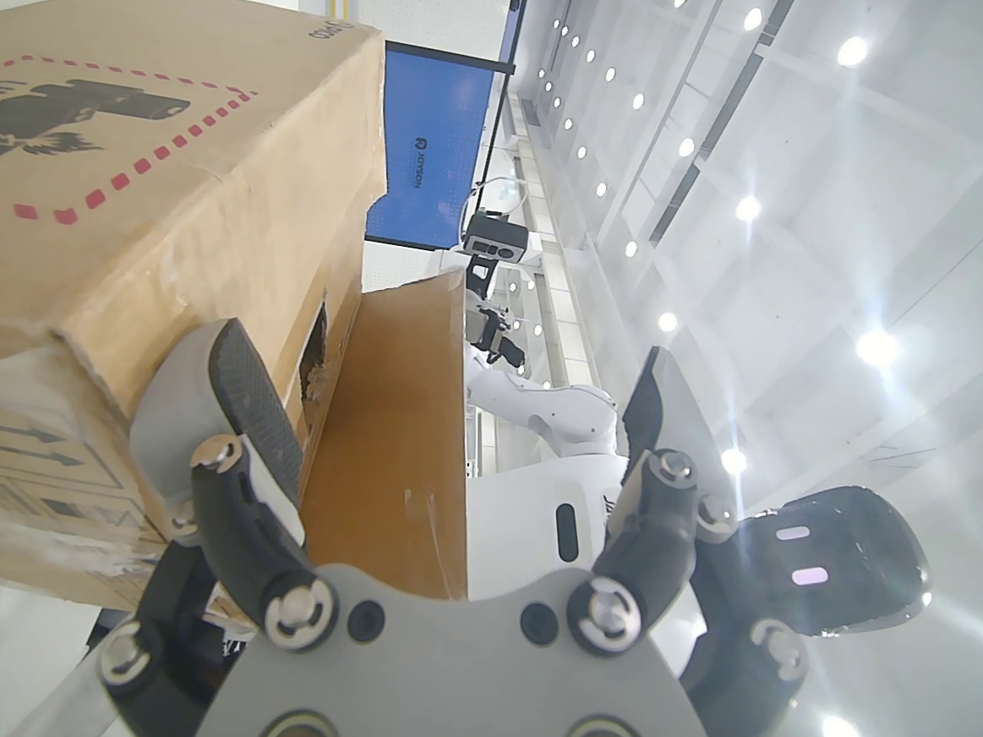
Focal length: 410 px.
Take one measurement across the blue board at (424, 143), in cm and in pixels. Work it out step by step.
Physical size ~ 143.3 cm
Endpoints: (407, 243), (440, 60)
Size in the image = sqrt((440 - 407)**2 + (243 - 60)**2) = 186 px
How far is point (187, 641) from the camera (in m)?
0.071
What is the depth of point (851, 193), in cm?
348.2
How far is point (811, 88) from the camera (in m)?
3.704
